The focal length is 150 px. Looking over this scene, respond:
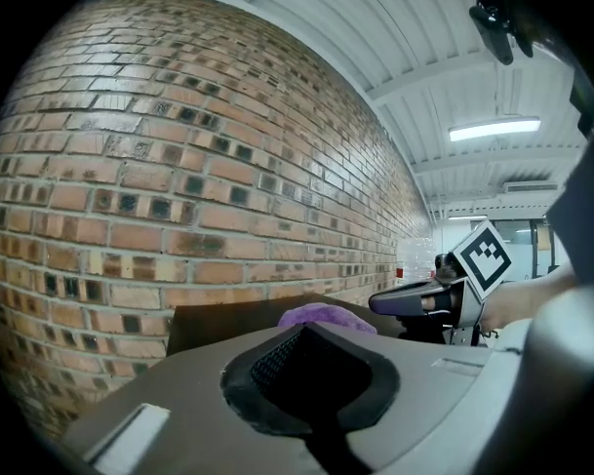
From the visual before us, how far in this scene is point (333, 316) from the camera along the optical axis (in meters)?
0.146

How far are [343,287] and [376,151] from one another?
0.977m

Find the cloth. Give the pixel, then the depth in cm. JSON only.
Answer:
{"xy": [322, 315], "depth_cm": 15.3}

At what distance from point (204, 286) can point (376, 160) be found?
3.888 ft

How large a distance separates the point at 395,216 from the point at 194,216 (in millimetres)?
1318

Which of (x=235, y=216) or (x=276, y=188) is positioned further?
(x=276, y=188)

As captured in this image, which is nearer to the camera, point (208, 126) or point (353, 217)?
point (208, 126)

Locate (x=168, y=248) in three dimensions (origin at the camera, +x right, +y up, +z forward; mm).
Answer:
(-265, -20, 248)

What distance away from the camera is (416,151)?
1.865 m

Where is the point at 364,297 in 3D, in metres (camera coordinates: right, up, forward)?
(0.362, -0.326, 0.713)

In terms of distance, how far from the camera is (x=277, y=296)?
1.311 ft

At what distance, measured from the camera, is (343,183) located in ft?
2.027

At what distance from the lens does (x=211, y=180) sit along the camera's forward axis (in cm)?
30.4

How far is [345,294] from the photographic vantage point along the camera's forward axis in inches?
23.78

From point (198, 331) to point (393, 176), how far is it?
5.148 ft

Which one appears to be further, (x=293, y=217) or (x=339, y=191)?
(x=339, y=191)

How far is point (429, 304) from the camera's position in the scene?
0.124 meters

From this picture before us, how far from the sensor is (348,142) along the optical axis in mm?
673
